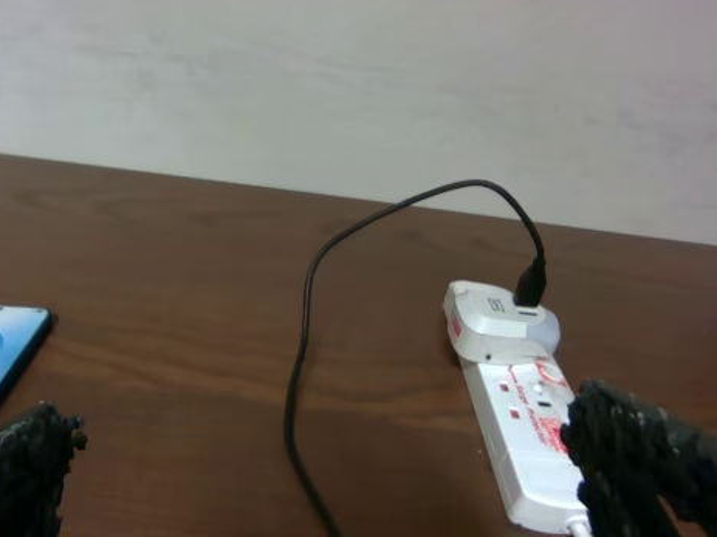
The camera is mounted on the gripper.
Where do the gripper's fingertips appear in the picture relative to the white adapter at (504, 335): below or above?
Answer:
The gripper's fingertips appear below the white adapter at (504, 335) in the picture.
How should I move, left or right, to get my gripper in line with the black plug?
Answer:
My answer: right.
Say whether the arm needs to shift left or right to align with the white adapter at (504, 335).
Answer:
Right, no doubt.
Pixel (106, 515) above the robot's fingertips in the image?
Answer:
No.
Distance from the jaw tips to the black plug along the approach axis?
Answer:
Close to 23.1cm.
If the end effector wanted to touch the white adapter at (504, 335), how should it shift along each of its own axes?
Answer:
Move the gripper 13.3cm to the right, 11.5cm down and 21.1cm forward.
